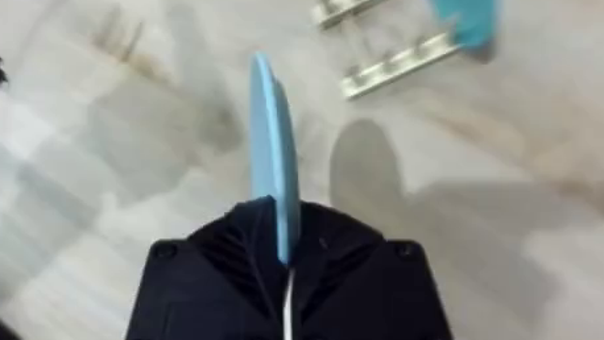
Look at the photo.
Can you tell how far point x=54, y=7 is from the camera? 48.5 centimetres
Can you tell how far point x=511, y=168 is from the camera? 39.1 centimetres
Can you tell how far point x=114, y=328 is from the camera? 45.2 centimetres
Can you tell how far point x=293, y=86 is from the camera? 43.0 centimetres
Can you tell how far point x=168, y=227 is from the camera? 44.7 centimetres
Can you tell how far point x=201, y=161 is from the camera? 44.4 centimetres
